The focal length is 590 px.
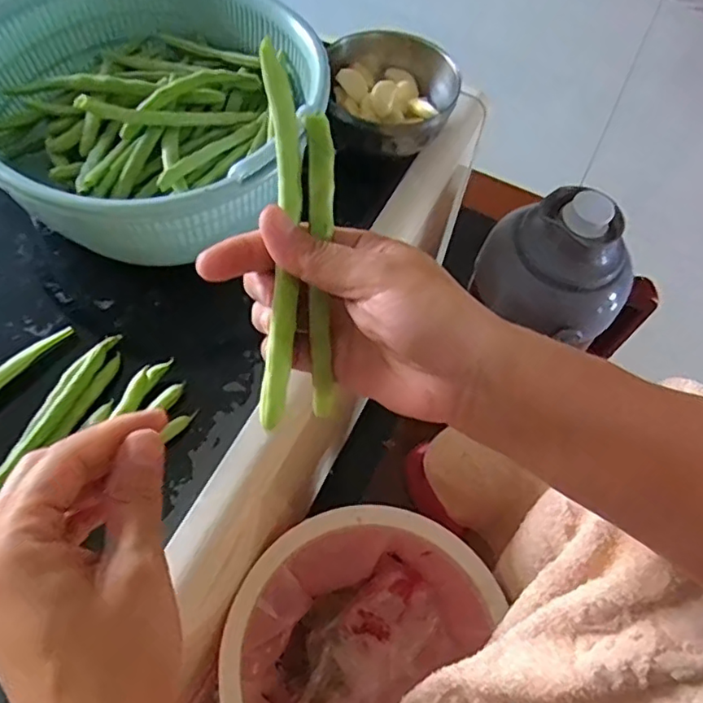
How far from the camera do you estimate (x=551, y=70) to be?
4.864 ft

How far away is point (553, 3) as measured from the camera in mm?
1364

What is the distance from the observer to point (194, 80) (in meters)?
0.478

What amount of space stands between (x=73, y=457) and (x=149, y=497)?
32 millimetres

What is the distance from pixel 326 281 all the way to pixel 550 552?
0.928ft

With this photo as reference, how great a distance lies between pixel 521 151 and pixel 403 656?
1.498 m

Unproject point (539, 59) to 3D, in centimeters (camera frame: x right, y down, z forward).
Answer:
(47.7, -73.9, 148.6)

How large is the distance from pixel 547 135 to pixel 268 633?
150.3 centimetres

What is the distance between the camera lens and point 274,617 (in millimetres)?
511

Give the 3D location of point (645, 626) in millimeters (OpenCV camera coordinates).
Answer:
(163, 153, 326)

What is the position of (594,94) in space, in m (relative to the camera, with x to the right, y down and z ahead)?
(0.591, -0.625, 1.427)

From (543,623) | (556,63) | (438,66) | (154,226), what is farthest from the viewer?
(556,63)

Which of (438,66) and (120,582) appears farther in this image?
(438,66)

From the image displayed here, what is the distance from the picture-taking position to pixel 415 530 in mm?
512

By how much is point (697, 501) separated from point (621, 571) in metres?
0.096

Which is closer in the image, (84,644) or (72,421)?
(84,644)

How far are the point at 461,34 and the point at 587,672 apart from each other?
1.614 meters

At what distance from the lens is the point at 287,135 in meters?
0.267

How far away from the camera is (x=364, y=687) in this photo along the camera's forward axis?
0.526 m

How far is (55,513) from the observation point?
20.7 centimetres

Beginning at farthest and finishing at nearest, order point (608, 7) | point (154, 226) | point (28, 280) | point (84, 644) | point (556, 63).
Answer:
1. point (556, 63)
2. point (608, 7)
3. point (28, 280)
4. point (154, 226)
5. point (84, 644)

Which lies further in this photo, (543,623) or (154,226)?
(154,226)

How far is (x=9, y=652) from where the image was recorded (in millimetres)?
189
